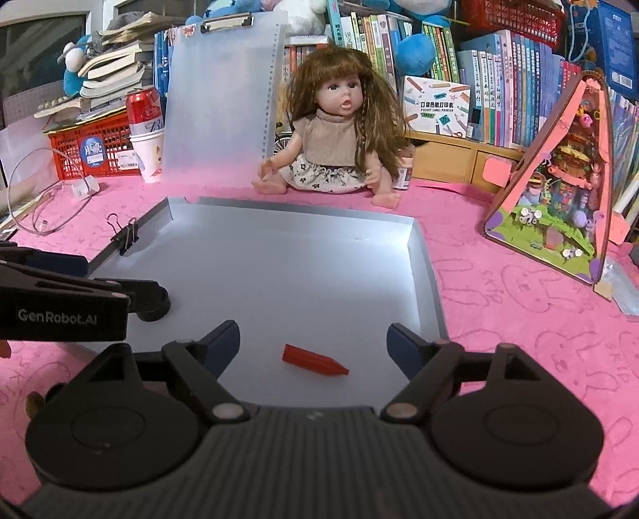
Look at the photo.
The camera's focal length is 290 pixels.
[request] Checking: how far is the pink table at 519,311 from the surface at 282,243 in m? Digits only.
[reply] 0.253
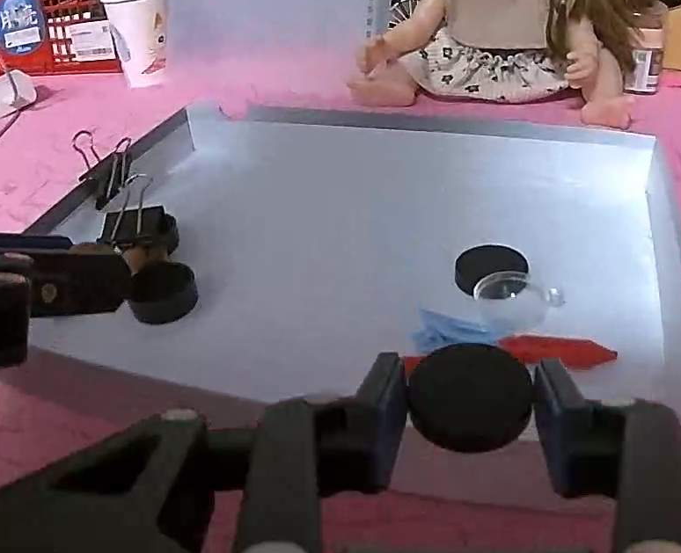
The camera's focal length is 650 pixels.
[request] Checking: how far is the surface at 106,417 from the surface at 86,90 in m? Digits only.
[reply] 0.475
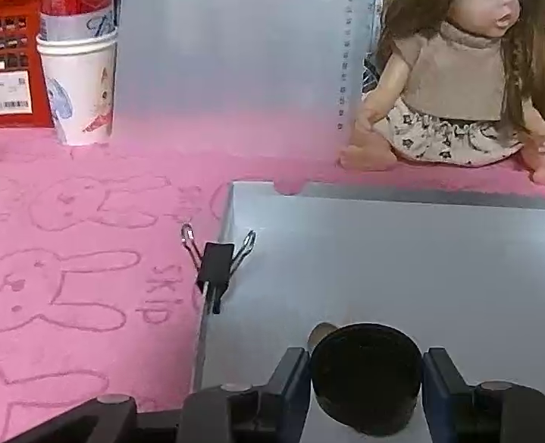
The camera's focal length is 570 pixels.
[request] Checking: how far is the paper cup at 79,51 from the black round cap at 365,378 in m? Digits only.
[reply] 0.402
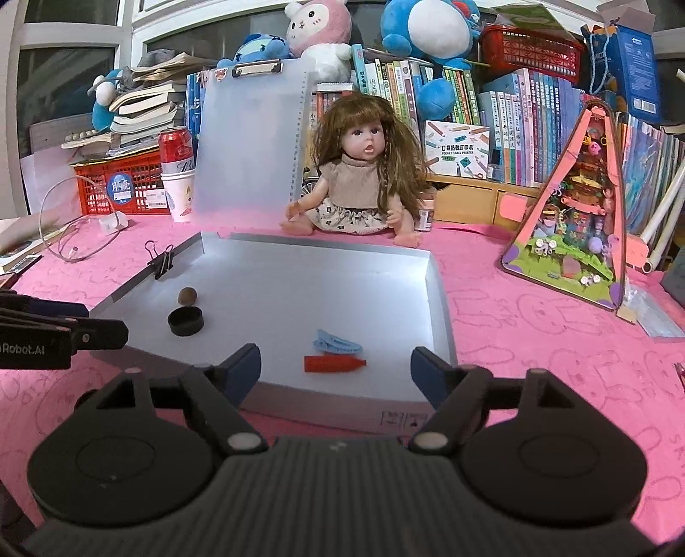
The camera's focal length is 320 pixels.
[request] Checking: how far is the blue hair clip at 337,345 from the black cap at 185,321 in m? Digits only.
[reply] 0.140
